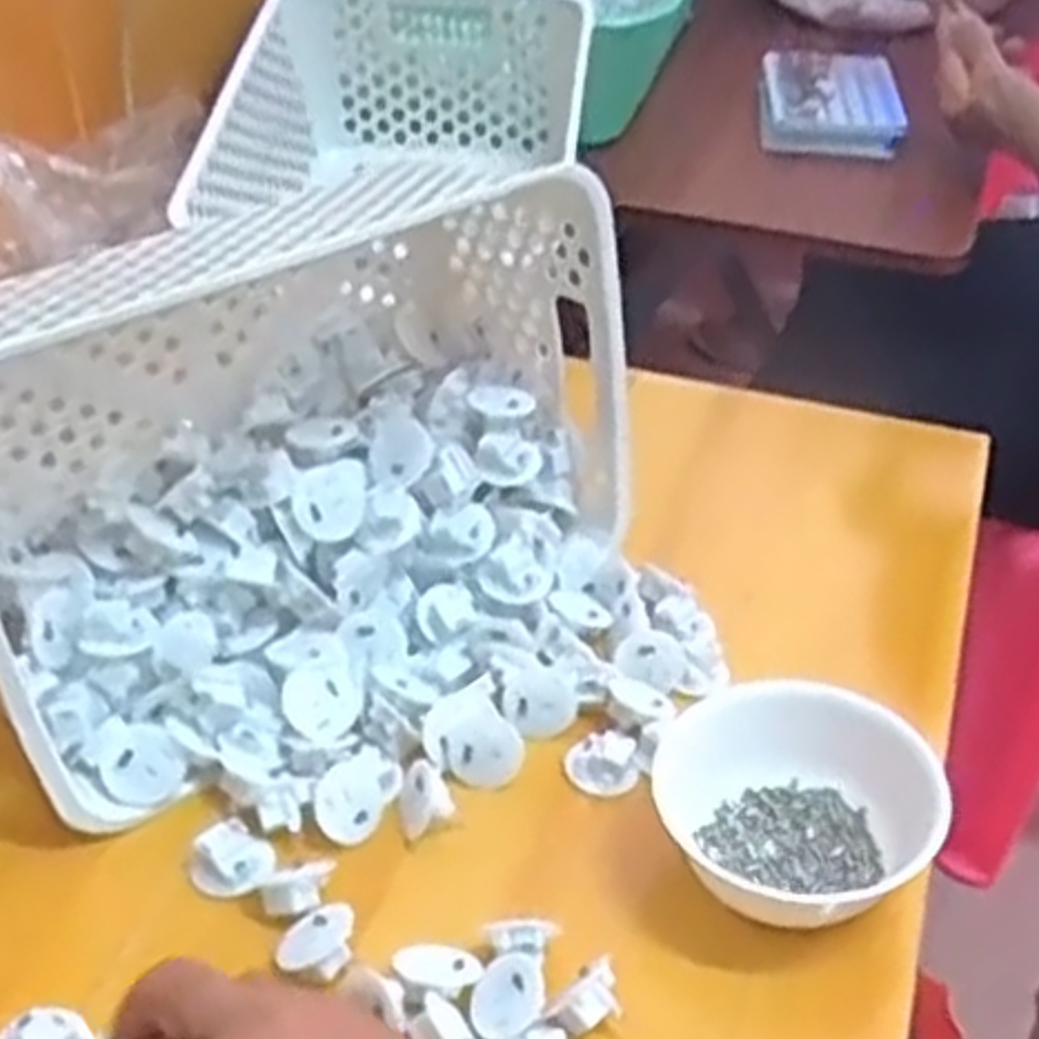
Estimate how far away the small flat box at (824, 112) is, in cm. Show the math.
Edges: (758, 106), (904, 106)
Real size ~ 11.1 cm
Size in the image = 904 - 758 = 146 px
Focal length ~ 1420 px
Distance from the camera = focal length * real size / size in the image = 1420 * 11.1 / 146 = 108.0 cm
